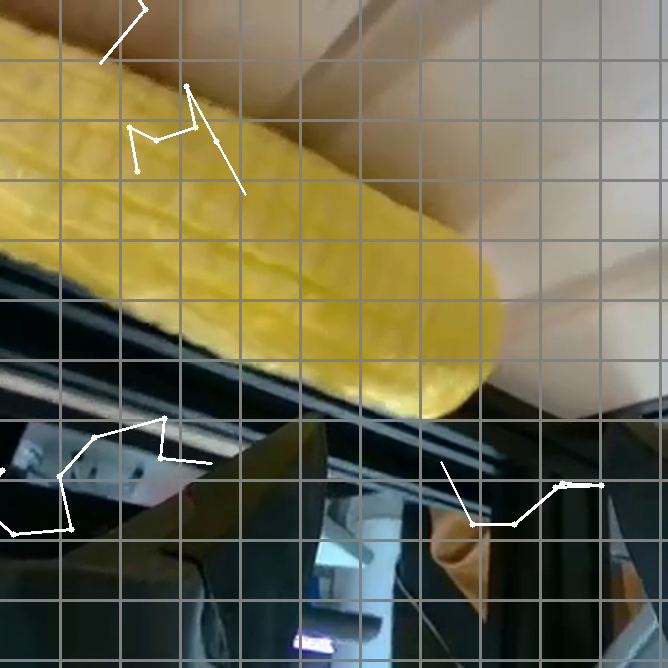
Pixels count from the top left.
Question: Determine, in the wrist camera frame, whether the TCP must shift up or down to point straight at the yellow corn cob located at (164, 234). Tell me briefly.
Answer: Up, toward the yellow corn cob located at (164, 234).

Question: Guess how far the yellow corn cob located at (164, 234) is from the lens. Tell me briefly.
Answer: Close to 8.9 cm.

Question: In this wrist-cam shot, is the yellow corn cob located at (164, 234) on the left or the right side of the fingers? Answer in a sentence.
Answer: That's left.

